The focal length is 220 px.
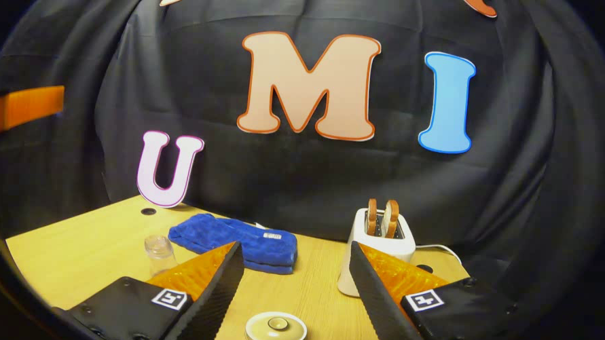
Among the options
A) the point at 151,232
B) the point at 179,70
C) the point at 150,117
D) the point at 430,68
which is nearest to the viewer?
the point at 430,68

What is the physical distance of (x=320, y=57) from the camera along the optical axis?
0.504 meters

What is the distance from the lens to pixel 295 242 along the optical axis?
563mm

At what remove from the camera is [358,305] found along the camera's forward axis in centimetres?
36.3

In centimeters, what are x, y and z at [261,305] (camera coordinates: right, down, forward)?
(-8.1, 30.8, 34.6)

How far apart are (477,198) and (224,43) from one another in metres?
0.948

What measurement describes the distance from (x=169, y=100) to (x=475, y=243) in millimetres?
1201

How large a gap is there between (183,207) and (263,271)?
0.422 m

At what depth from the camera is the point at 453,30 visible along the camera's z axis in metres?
0.402

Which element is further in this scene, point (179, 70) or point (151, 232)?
point (179, 70)

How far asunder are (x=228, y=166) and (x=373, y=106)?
0.475 metres

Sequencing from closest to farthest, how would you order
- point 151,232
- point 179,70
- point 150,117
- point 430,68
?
point 430,68, point 151,232, point 179,70, point 150,117

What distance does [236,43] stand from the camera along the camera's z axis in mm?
538

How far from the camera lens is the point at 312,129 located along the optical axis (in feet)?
1.876

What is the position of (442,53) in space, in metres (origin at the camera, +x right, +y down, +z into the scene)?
(0.395, -0.360, 0.429)

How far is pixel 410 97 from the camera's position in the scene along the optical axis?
1.607ft

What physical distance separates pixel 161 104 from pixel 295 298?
0.807m

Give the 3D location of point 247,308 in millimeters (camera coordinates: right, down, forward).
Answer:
(-105, 309, 332)

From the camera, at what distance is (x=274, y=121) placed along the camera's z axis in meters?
0.569

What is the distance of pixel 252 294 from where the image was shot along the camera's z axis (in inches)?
14.85

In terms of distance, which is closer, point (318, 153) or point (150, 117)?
point (318, 153)

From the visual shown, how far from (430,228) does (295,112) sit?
546 millimetres

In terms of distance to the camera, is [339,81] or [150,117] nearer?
[339,81]
